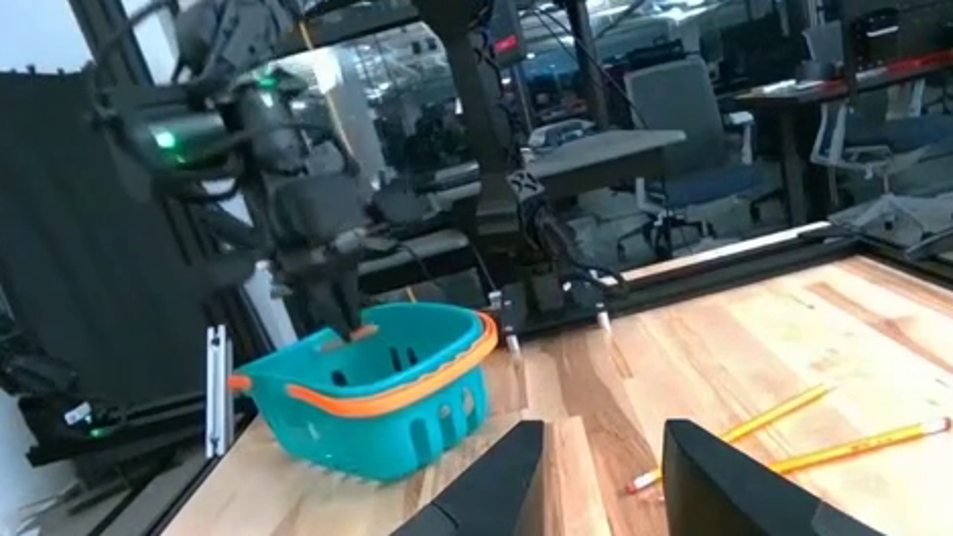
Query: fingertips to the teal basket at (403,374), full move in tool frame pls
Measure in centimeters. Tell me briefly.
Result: Move 11.4 cm left, 13.6 cm down and 33.3 cm forward.
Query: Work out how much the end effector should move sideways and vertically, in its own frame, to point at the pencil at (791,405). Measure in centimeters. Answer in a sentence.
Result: It's 16.8 cm right and 16.3 cm down in the gripper's frame.
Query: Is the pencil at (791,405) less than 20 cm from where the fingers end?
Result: no
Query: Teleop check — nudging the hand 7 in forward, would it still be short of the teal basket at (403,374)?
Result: yes
